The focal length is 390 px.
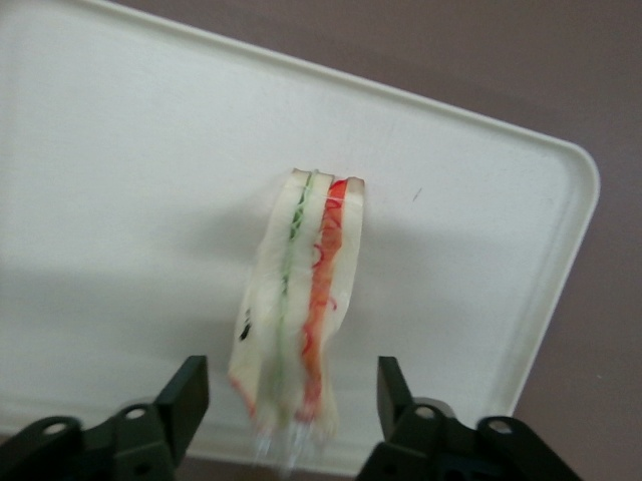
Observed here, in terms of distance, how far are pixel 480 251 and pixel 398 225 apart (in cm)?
6.1

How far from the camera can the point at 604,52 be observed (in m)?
0.243

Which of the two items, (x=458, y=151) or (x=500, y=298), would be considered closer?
(x=458, y=151)

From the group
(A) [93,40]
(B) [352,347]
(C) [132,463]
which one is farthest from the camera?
(B) [352,347]

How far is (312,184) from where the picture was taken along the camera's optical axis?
0.207m

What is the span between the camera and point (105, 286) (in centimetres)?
24.0

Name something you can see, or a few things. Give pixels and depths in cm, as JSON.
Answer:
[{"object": "sandwich", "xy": [296, 312], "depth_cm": 18.6}]

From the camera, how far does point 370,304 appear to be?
0.264 meters

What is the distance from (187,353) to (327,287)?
12.5 centimetres

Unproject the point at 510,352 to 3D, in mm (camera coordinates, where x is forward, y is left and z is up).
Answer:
(285, -137, -79)

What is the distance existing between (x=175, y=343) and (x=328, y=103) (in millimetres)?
180

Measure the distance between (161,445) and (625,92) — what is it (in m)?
0.319

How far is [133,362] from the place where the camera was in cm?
25.3

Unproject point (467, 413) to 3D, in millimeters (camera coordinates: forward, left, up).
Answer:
(294, -109, -127)

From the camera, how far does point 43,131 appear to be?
21.6cm

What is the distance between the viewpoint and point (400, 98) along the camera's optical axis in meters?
0.234

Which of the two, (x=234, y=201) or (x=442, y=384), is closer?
(x=234, y=201)

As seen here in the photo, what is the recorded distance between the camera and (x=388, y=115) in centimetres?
23.7
